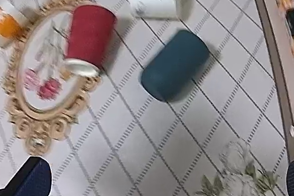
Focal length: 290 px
Any idea how far the orange-and-white cup at (3, 24) is from the white paper cup at (156, 1)? Give it in centimeters.
32.2
Any idea how far the dark teal cup at (175, 66) is from the red ribbed paper cup at (89, 39)? Give it in centimeters.
15.3
depth of the red ribbed paper cup at (89, 39)
Give it in centimeters.
45.9
Measure the red ribbed paper cup at (89, 39) for me, longest side. Give it in centimeters.
12.7
Compare the orange-and-white cup at (3, 24) with the dark teal cup at (175, 66): which one is closer to the camera?
dark teal cup
How wide is the red ribbed paper cup at (89, 39), for grasping purposes? Give it in centimeters.
7.7
Estimate how far from the lens the white paper cup at (156, 1) is. Give it in centimeters.
50.0
